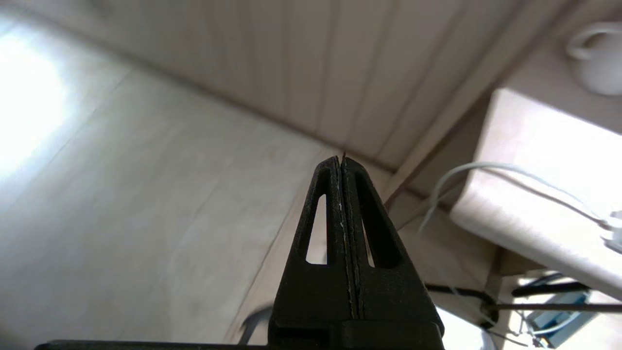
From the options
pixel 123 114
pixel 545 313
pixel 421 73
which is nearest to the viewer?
pixel 421 73

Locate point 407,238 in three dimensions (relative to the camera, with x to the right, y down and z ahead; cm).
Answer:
(33.8, 20.5, 109.6)

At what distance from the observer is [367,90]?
2.751ft

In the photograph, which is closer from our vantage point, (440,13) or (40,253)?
(440,13)

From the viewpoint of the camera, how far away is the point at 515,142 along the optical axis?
0.436 metres

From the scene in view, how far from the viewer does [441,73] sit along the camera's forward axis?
697 mm

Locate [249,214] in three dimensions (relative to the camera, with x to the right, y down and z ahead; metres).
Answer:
(-0.215, 0.119, 1.098)

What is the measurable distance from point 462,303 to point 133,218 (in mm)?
1152

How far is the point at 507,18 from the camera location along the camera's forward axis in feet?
1.752

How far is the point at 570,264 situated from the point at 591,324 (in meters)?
0.941

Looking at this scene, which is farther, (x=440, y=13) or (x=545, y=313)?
(x=545, y=313)

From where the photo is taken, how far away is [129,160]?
116.6 cm

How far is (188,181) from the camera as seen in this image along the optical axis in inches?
44.73

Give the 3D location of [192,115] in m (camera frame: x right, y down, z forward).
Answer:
(-0.457, -0.251, 1.214)

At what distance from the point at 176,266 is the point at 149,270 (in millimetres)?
89

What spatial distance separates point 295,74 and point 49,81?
111.8 centimetres

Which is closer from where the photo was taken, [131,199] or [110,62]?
[131,199]

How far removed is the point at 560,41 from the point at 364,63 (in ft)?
1.255

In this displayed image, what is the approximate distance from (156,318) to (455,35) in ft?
3.715

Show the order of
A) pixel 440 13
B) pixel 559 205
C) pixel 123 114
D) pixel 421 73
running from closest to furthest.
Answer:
1. pixel 559 205
2. pixel 440 13
3. pixel 421 73
4. pixel 123 114

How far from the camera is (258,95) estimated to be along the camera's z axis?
1067 mm

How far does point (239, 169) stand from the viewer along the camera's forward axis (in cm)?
114.3

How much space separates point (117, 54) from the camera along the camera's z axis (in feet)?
4.026
